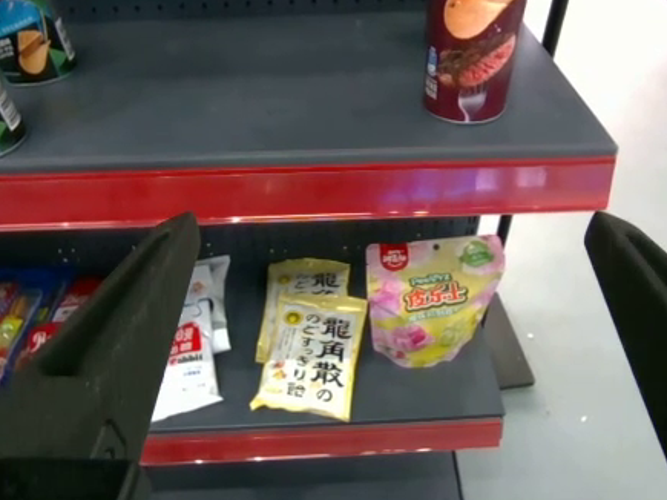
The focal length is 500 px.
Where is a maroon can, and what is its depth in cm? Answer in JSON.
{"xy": [473, 46], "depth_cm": 34.7}
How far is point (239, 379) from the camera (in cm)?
71.7
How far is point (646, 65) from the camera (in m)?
2.503
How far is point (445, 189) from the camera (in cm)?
36.5
